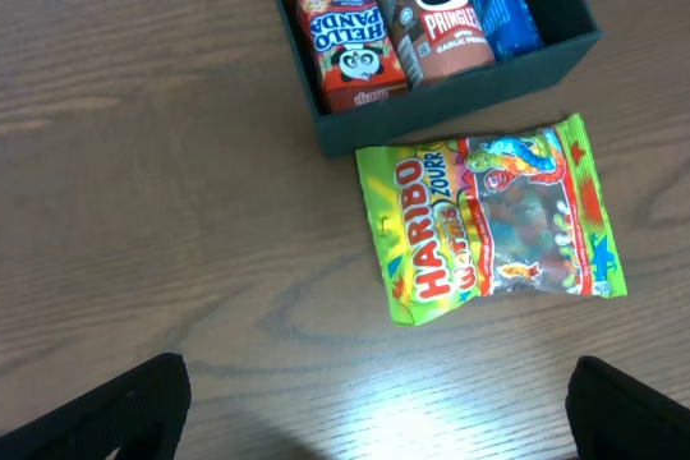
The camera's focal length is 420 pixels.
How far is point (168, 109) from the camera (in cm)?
34.9
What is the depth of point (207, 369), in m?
0.32
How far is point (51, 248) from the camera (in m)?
0.34
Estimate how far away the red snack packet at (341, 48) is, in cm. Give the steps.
Physical size ≈ 5.4 cm
Edges: (316, 57), (386, 34)
Size in pixels = sqrt((386 - 316)^2 + (57 - 34)^2) = 74 px
Distance from the camera = focal length * physical size / size in pixels = 420 * 5.4 / 74 = 30.6 cm
